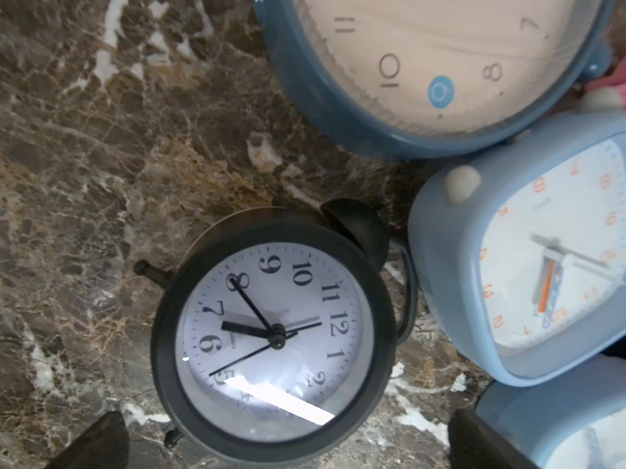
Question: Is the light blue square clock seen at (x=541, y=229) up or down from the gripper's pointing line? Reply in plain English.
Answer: In the tool frame, the vertical direction toward the light blue square clock seen at (x=541, y=229) is up.

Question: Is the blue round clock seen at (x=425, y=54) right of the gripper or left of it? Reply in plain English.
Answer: Relative to my fingers, the blue round clock seen at (x=425, y=54) is on my right.

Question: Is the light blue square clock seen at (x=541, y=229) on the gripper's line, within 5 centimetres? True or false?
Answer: false

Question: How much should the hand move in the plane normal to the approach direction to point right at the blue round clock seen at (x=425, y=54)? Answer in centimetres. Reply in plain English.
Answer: The alignment correction needed for the blue round clock seen at (x=425, y=54) in the gripper's frame is 5 centimetres right and 9 centimetres up.

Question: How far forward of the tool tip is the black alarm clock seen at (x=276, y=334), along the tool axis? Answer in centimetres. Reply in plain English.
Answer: Ignoring sideways offset, the black alarm clock seen at (x=276, y=334) is ahead of the fingertips along the approach axis by 3 centimetres.

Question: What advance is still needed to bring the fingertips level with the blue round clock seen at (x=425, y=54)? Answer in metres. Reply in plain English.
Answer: The gripper's remaining advance to be level with the blue round clock seen at (x=425, y=54) is 0.07 metres.

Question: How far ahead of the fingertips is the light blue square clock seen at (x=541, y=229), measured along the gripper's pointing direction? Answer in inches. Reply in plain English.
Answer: For the fingertips to be even with the light blue square clock seen at (x=541, y=229), the arm must advance 2 inches.

